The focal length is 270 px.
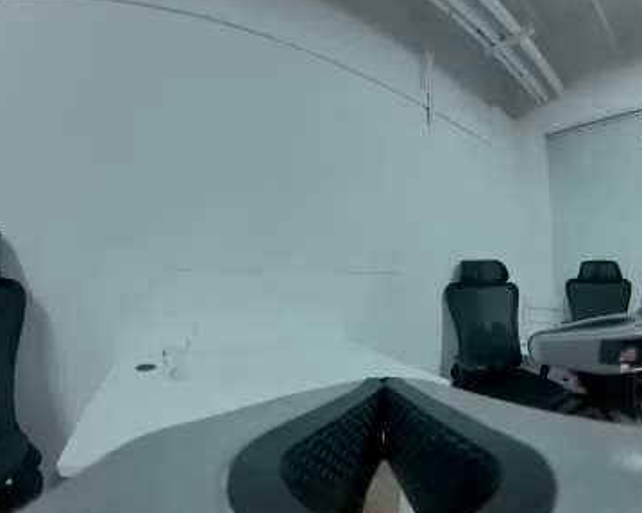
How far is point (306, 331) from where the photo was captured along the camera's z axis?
1.183 metres

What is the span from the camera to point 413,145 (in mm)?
1516

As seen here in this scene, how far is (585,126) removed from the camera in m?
1.553

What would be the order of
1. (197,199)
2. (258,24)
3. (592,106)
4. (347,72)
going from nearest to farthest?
(197,199), (258,24), (347,72), (592,106)

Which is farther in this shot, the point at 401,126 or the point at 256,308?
the point at 401,126

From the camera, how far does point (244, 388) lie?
718 mm

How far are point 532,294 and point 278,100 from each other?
100.40 inches

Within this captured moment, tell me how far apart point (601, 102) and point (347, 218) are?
8.650 feet

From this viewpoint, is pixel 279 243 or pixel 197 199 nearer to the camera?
pixel 197 199

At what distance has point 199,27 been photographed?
3.279 feet

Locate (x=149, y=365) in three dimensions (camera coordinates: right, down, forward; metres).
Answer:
(-0.575, 0.351, 0.832)

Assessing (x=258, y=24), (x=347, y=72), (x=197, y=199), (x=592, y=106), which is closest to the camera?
(x=197, y=199)

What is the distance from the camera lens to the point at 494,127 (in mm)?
2014

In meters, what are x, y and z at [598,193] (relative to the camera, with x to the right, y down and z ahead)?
(2.324, -0.542, 1.500)

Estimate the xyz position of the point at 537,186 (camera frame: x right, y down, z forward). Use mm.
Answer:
(2043, -683, 1999)

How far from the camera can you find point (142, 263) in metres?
0.937

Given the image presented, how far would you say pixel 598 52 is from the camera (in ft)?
4.268

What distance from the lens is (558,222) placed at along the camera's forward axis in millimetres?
1820

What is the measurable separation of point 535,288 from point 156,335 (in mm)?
2747

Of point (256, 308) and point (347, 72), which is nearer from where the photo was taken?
point (256, 308)

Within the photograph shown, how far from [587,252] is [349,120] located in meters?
2.234

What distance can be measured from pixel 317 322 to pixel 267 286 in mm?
276

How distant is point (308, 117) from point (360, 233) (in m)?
0.623
